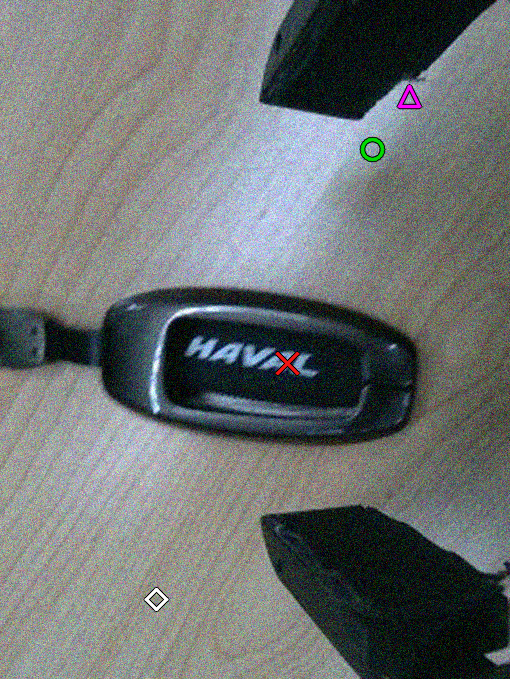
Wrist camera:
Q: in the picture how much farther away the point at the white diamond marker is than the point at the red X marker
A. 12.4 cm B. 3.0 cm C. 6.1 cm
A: B
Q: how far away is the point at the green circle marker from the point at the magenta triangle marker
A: 1.6 cm
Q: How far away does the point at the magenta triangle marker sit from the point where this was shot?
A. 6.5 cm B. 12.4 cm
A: B
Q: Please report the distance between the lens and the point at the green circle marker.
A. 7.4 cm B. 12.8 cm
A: B
